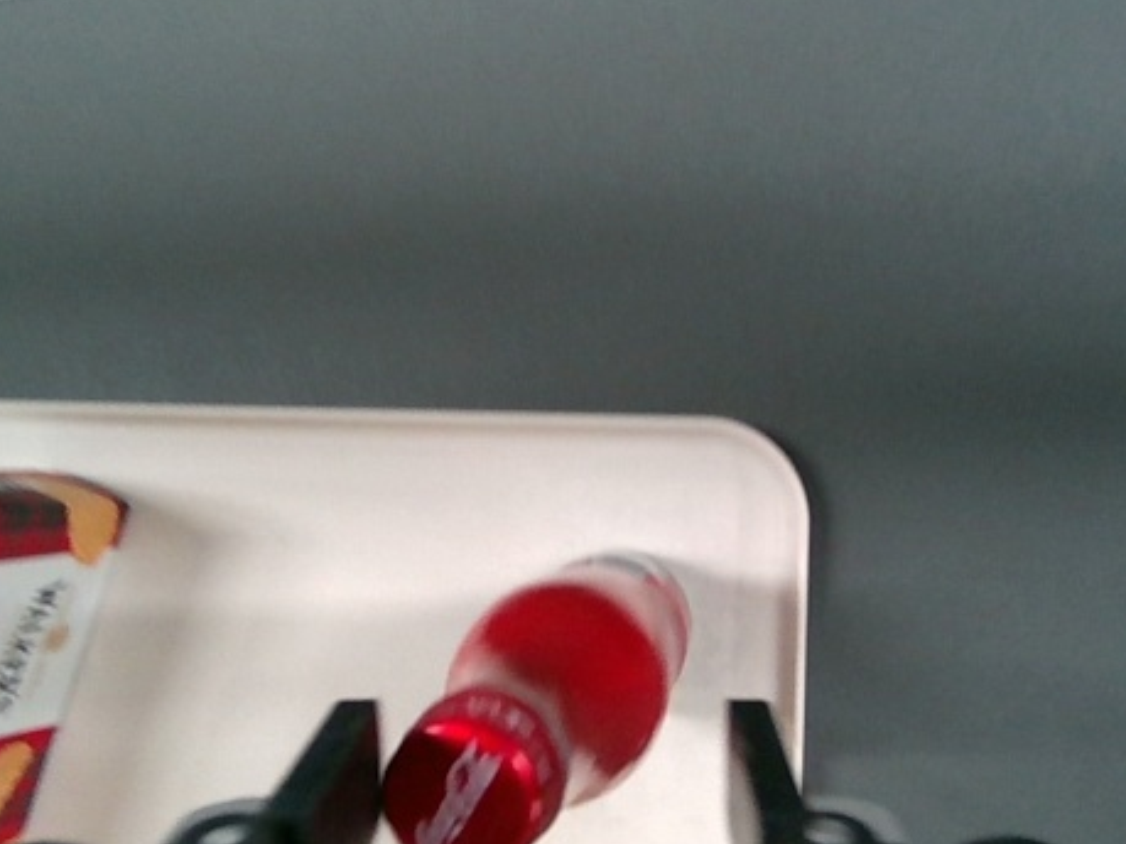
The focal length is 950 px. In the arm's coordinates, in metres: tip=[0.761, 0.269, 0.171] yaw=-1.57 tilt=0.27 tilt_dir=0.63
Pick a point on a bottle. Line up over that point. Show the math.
Bottle: at (570, 685)
Going straight down, the gripper lands at: (540, 743)
Offset right in the picture ≈ 0.001 m
Offset up in the picture ≈ 0.005 m
Picture right, in the arm's axes = (cos(yaw), sin(yaw)) = (cos(-1.57), sin(-1.57)) = (0.001, -1.000)
Picture up, in the arm's axes = (-sin(yaw), cos(yaw)) = (1.000, 0.001)
Move = offset right · picture right + offset up · picture up = 0.001 · (0.001, -1.000) + 0.005 · (1.000, 0.001) = (0.005, -0.001) m
Goal = tip + move = (0.761, 0.269) + (0.005, -0.001) = (0.766, 0.268) m
Distance to move = √(0.005² + (-0.001)²) = 0.005 m
Lined up before the move (within 0.02 m)? 0.005 < 0.02, so yes
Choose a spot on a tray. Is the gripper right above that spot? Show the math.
Tray: at (295, 540)
Going straight down, the gripper lands at: (540, 743)
Offset right in the picture ≈ -0.136 m
Offset up in the picture ≈ 0.027 m
Picture right, in the arm's axes = (cos(yaw), sin(yaw)) = (cos(-1.57), sin(-1.57)) = (0.001, -1.000)
Picture up, in the arm's axes = (-sin(yaw), cos(yaw)) = (1.000, 0.001)
Move = offset right · picture right + offset up · picture up = -0.136 · (0.001, -1.000) + 0.027 · (1.000, 0.001) = (0.027, 0.136) m
Goal = tip + move = (0.761, 0.269) + (0.027, 0.136) = (0.788, 0.405) m
Distance to move = √(0.027² + 0.136²) = 0.139 m
Lined up (within 0.02 m)? 0.139 ≥ 0.02, so no
